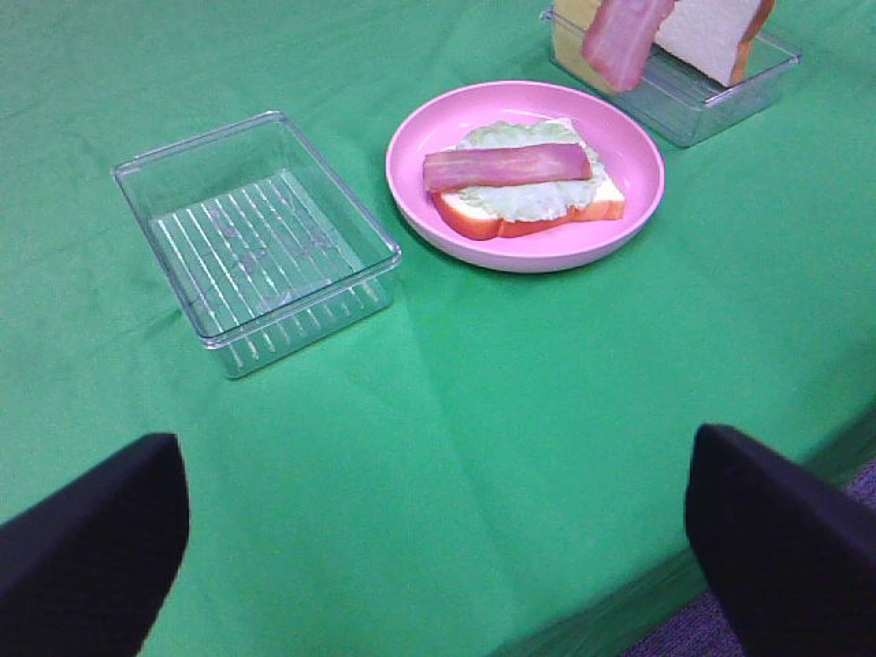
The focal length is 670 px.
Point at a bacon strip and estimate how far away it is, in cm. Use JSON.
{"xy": [455, 170], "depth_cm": 50.7}
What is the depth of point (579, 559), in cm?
35.3
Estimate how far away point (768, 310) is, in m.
0.462
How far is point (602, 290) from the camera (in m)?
0.473
